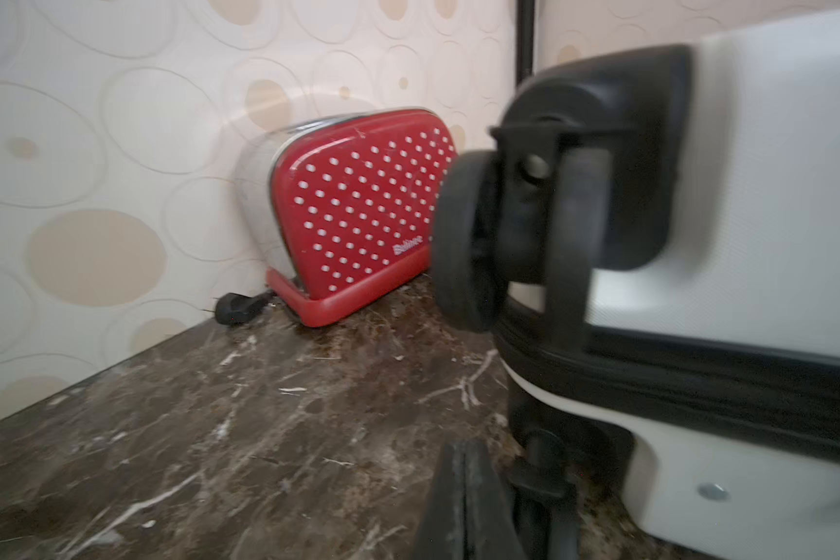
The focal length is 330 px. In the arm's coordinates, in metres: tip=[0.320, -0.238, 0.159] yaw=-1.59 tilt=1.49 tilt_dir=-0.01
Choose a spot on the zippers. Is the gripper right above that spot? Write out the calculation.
Zippers: at (707, 382)
Going straight down, the gripper lands at: (463, 453)
Offset right in the picture ≈ 0.085 m
Offset up in the picture ≈ 0.024 m
Picture right, in the arm's axes = (cos(yaw), sin(yaw)) = (cos(-1.59), sin(-1.59)) = (-0.019, -1.000)
Picture up, in the arm's axes = (-sin(yaw), cos(yaw)) = (1.000, -0.019)
Move = offset right * picture right + offset up * picture up = 0.085 * (-0.019, -1.000) + 0.024 * (1.000, -0.019) = (0.022, -0.085) m
Target = tip + move = (0.320, -0.238) + (0.022, -0.085) = (0.342, -0.323) m
Distance to move = sqrt(0.022^2 + (-0.085)^2) = 0.088 m
Lined up (within 0.02 m)? 0.088 >= 0.02, so no
